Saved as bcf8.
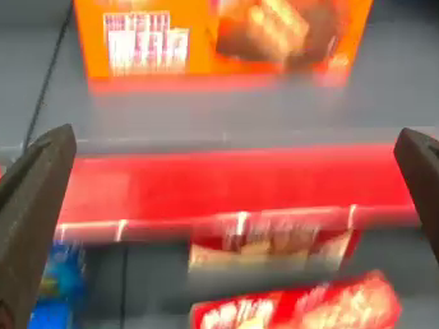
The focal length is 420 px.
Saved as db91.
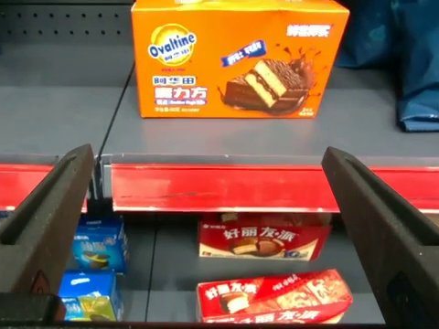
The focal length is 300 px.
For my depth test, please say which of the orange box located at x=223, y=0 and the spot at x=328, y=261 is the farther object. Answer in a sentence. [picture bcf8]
Of the two, the orange box located at x=223, y=0 and the spot at x=328, y=261, the farther is the spot at x=328, y=261.
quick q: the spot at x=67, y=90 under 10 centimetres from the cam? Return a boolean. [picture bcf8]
False
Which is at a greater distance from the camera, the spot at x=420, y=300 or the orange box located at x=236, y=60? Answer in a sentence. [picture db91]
Of the spot at x=420, y=300 and the orange box located at x=236, y=60, the more distant from the viewpoint is the orange box located at x=236, y=60.
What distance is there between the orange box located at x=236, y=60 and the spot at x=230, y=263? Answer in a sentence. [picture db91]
As the crow flies, the orange box located at x=236, y=60 to the spot at x=230, y=263 is 48.5 centimetres.
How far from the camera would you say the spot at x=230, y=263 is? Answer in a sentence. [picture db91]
The camera sees the spot at x=230, y=263 at a depth of 64.8 centimetres.
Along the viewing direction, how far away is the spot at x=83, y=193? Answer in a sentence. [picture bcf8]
The z-distance from the camera to the spot at x=83, y=193 is 23.5 centimetres.
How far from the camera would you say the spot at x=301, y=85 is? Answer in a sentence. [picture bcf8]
The spot at x=301, y=85 is at a depth of 28.6 centimetres.
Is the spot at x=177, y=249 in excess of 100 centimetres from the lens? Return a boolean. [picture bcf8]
False
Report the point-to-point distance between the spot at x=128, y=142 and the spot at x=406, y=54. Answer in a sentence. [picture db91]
The spot at x=406, y=54 lies at a distance from the spot at x=128, y=142 of about 32.3 centimetres.
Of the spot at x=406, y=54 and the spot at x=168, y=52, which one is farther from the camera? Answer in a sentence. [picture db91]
Depth comparison of the spot at x=168, y=52 and the spot at x=406, y=54: the farther is the spot at x=406, y=54.
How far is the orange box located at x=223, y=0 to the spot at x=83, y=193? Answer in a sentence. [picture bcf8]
distance from the orange box located at x=223, y=0 to the spot at x=83, y=193 is roughly 14.0 centimetres
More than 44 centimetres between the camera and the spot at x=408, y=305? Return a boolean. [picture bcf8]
True
